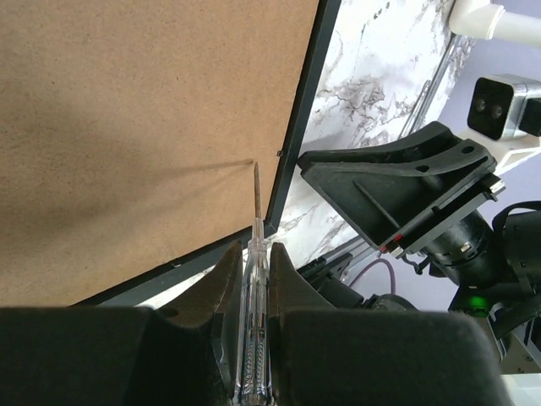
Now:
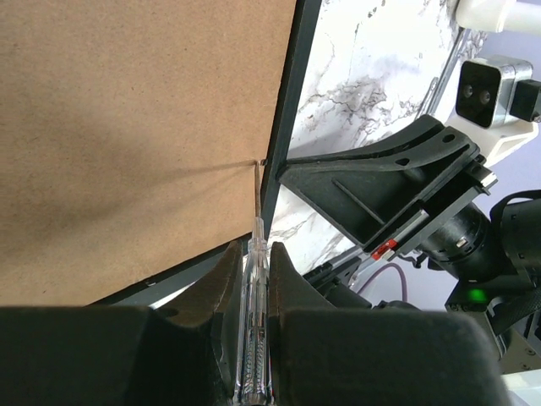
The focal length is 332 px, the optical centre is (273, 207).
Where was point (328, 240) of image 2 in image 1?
[324, 234]
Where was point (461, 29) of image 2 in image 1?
[453, 35]
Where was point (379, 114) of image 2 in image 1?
[377, 113]
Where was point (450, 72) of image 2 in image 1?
[442, 76]
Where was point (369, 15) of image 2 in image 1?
[375, 16]
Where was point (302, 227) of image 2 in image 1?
[302, 219]
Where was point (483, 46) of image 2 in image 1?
[471, 53]
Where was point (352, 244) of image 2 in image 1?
[346, 241]
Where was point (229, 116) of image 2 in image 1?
[254, 108]
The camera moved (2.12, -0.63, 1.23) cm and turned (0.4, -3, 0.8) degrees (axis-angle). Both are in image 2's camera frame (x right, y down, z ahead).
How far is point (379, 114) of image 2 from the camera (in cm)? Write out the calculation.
Same point in image 1: (377, 113)
Lens distortion: small
Corrected for the turn = (377, 113) rotated by (-0.4, 3, -0.8) degrees = (395, 112)
Parallax in x = 395 − 379 = 16 px
Pixels from centre = 395 − 273 = 122 px
Depth = (focal length × move right − pixels from centre × move ahead) ÷ parallax = (332 × 2.12 − 122 × 1.23) ÷ 16 = (703.84 − 150.06) ÷ 16 = 553.78 ÷ 16 = 34.6 cm
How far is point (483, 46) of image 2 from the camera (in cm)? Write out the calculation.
Same point in image 1: (471, 53)
Lens distortion: small
Corrected for the turn = (471, 53) rotated by (-0.4, 3, -0.8) degrees = (492, 48)
Parallax in x = 492 − 483 = 9 px, too small to triangulate
Depth by eye ≈ 51.9 cm
